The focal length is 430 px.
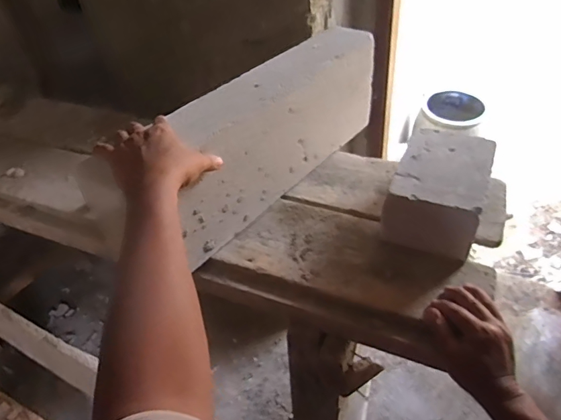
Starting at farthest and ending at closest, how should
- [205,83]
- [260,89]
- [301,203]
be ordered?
[205,83]
[301,203]
[260,89]

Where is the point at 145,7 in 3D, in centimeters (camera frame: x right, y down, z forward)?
(-33.6, -50.7, 108.7)

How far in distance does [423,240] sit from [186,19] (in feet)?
2.683

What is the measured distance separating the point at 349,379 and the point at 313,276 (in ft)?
0.499

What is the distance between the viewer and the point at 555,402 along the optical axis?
1.333 meters

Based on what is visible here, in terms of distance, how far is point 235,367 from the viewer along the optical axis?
159.5cm

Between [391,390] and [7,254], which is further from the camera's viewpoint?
[7,254]

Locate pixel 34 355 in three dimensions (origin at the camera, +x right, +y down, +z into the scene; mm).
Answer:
(-601, 357, 1061)

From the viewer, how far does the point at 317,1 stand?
37.50 inches

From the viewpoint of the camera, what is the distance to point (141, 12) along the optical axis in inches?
43.27

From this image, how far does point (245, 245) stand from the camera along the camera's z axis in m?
0.692

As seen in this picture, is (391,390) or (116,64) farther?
(391,390)

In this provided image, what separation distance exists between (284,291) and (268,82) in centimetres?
32.7

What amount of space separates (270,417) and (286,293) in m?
1.020

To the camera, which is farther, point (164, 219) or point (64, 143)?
point (64, 143)

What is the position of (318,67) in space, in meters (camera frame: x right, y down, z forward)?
(0.063, -0.236, 0.714)

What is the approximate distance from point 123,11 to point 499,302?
1.608 metres

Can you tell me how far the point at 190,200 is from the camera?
23.78 inches

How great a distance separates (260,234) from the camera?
71.2 centimetres

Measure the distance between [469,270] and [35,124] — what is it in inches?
39.89

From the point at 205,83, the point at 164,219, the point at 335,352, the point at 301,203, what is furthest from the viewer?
the point at 205,83

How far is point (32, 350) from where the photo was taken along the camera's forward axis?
41.35 inches

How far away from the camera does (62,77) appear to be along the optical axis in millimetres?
1492
